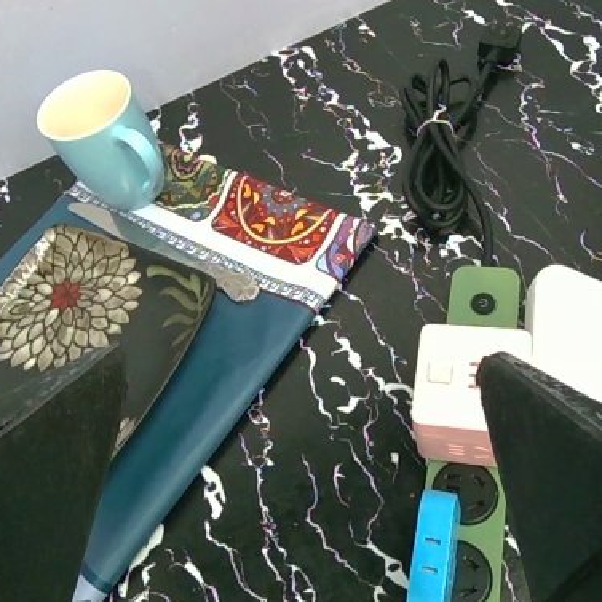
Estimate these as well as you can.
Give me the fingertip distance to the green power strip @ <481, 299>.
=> 0.291 m
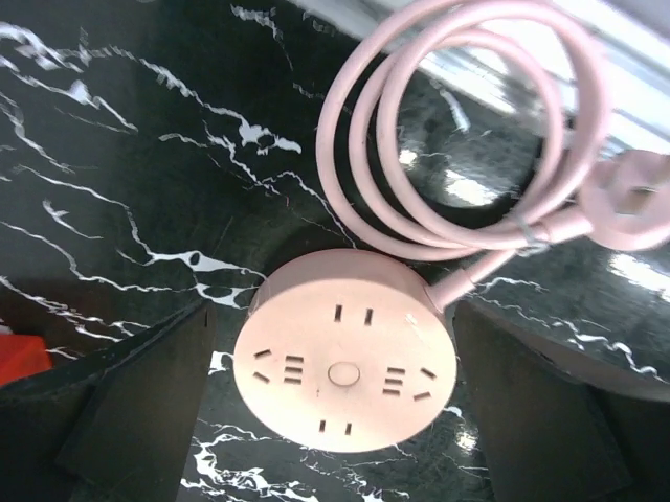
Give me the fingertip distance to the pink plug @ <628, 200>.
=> 0.115 m
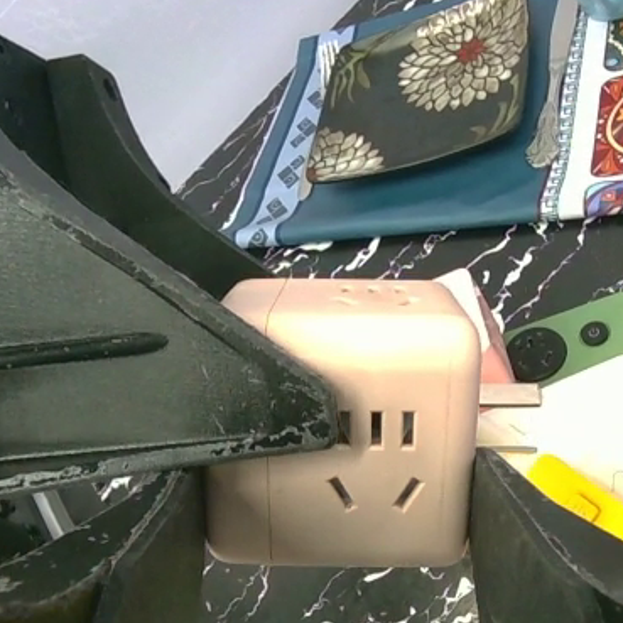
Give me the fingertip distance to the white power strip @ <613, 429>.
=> 0.227 m
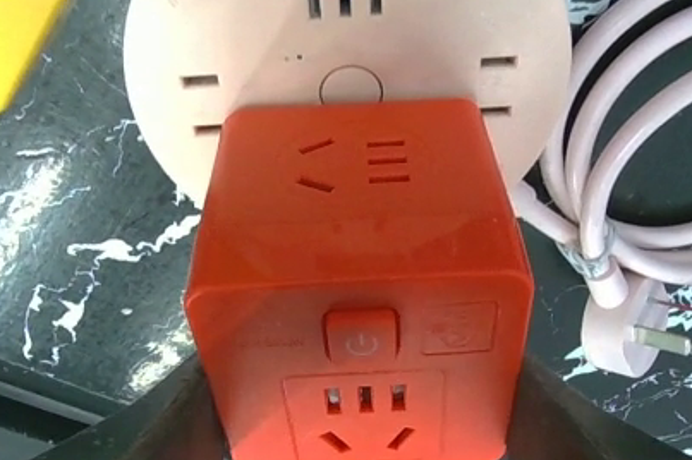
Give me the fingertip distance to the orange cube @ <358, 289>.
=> 0.045 m
